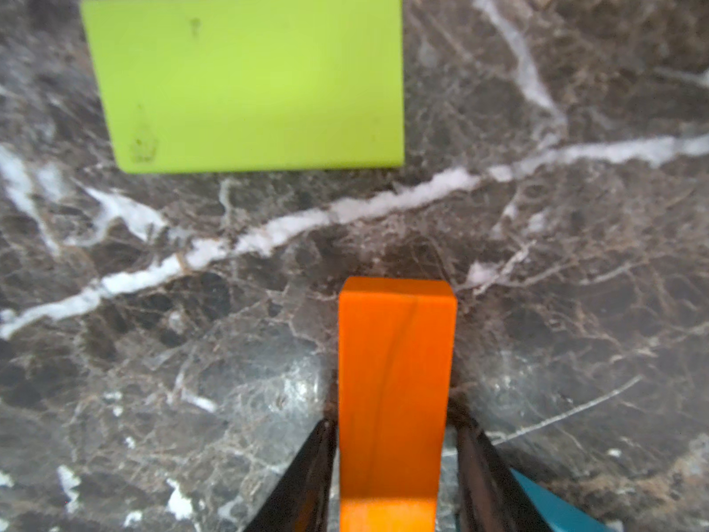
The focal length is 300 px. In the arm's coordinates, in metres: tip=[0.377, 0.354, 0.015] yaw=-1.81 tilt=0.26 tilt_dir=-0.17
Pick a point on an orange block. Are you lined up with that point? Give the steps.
Orange block: pixel (396, 314)
Where the gripper would land: (396, 436)
Gap right in the image ≈ 0.000 m
Gap up in the image ≈ 0.044 m
Image right, in the arm's axes = (cos(yaw), sin(yaw)) = (cos(-1.81), sin(-1.81)) = (-0.237, -0.972)
Image up, in the arm's axes = (-sin(yaw), cos(yaw)) = (0.972, -0.237)
Move = gap right × image right + gap up × image up = 0.000 × (-0.237, -0.972) + 0.044 × (0.972, -0.237) = (0.043, -0.010) m
Target = tip + move = (0.377, 0.354) + (0.043, -0.010) = (0.420, 0.344) m
Distance to move = √(0.043² + (-0.010)²) = 0.044 m
Lined up (within 0.02 m)? 0.044 ≥ 0.02, so no
